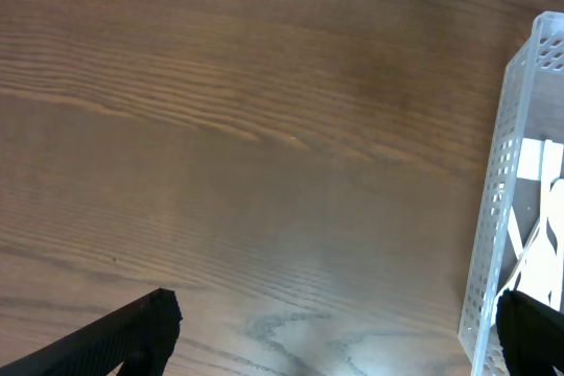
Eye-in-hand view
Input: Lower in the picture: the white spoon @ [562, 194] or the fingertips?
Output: In the picture, the fingertips appear lower than the white spoon @ [562, 194].
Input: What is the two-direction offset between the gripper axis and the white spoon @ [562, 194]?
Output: In gripper coordinates, pointing the fingers straight at the white spoon @ [562, 194] calls for a shift of 25.2 centimetres right and 9.7 centimetres down.
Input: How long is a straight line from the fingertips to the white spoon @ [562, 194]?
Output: The fingertips are 37.3 centimetres from the white spoon @ [562, 194].
